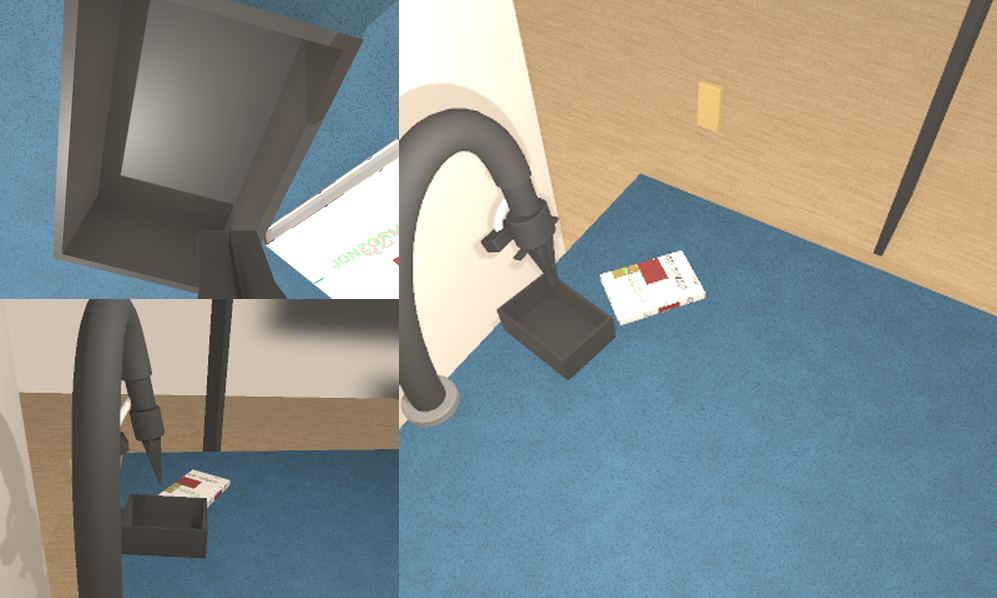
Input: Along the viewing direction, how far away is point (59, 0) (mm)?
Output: 175 millimetres
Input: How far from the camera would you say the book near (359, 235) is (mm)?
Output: 223 millimetres
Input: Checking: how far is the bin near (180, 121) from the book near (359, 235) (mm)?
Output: 159 millimetres
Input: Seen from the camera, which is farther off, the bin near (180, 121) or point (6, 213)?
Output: point (6, 213)
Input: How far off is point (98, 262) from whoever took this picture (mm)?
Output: 187 millimetres
